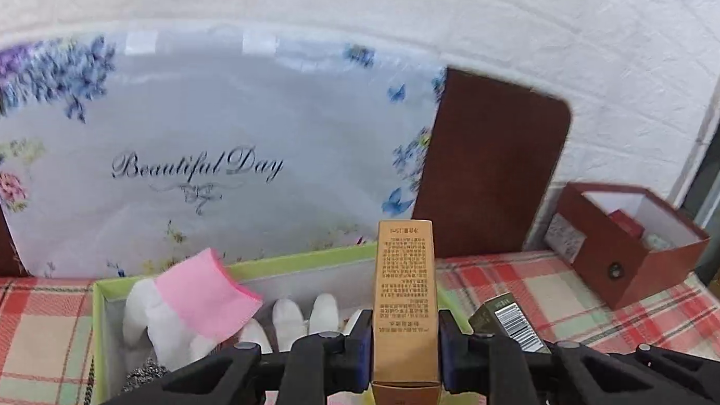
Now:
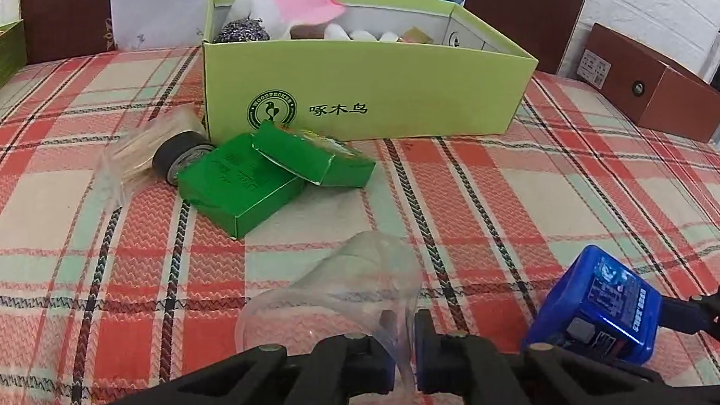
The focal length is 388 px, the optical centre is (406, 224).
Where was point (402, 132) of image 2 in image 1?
out of view
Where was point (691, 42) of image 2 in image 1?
[668, 162]
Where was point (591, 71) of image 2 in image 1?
[561, 240]
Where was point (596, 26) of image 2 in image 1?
[569, 186]
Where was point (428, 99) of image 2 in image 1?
out of view
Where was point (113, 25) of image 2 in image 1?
[19, 250]
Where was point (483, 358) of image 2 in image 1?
on the gripper
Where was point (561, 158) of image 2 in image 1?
out of view
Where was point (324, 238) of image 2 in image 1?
out of view
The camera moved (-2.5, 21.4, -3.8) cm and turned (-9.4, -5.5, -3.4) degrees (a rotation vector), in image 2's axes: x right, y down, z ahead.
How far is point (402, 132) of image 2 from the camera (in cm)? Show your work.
Same point in image 1: out of view, so can't triangulate
Depth ≈ 31.8 cm
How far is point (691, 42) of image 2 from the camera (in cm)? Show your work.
Same point in image 1: (668, 162)
Lens distortion: too large to triangulate
Depth ≈ 63.0 cm
